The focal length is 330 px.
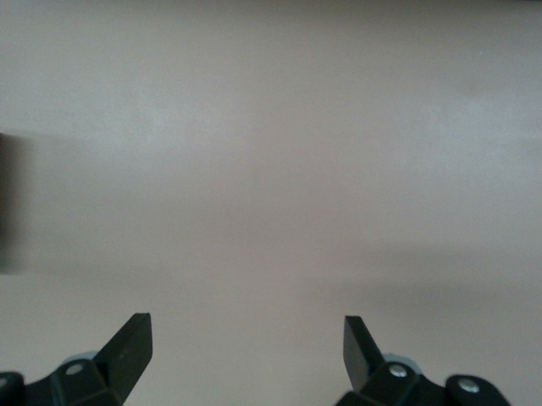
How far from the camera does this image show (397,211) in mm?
557

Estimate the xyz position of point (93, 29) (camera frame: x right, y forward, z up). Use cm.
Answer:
(-30.2, 54.5, 29.5)

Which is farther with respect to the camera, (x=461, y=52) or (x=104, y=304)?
(x=104, y=304)

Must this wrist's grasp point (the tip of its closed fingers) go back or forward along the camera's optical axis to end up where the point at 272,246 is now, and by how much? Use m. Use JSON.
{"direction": "forward", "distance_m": 0.407}

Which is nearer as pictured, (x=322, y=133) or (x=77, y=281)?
(x=322, y=133)

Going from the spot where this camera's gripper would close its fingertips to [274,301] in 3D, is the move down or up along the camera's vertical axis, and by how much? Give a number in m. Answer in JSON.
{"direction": "down", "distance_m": 0.113}

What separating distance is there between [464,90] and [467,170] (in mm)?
132

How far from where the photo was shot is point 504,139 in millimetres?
539

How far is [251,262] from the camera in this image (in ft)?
1.886

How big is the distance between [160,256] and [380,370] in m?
0.530

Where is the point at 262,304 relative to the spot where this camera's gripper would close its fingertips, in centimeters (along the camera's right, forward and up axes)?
(-0.7, 41.7, -11.8)

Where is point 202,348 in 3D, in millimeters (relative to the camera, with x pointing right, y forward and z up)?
(-128, 594, -264)

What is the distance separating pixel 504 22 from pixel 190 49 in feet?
1.668

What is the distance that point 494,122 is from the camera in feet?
1.760

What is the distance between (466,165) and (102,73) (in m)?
0.634

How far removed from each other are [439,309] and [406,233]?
0.491 ft

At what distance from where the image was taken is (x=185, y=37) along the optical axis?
54.1 cm

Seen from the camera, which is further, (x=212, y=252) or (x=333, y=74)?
(x=212, y=252)

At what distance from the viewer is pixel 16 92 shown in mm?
560

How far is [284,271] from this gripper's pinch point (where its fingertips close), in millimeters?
415

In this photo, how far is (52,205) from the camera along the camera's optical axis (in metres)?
0.578

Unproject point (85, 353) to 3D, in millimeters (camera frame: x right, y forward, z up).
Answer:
(-349, 603, -277)

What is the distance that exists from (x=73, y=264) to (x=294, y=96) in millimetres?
492

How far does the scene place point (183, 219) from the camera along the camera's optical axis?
0.572 metres

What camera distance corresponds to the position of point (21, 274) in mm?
593
